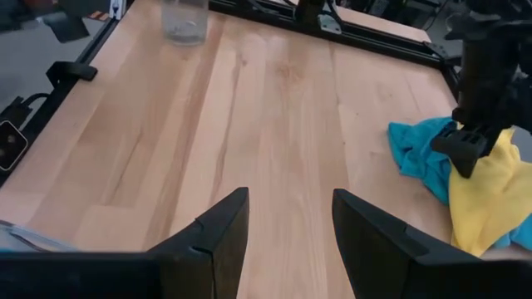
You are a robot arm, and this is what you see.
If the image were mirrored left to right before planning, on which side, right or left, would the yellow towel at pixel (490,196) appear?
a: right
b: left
b

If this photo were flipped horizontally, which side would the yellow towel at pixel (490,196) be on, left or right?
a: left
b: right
a

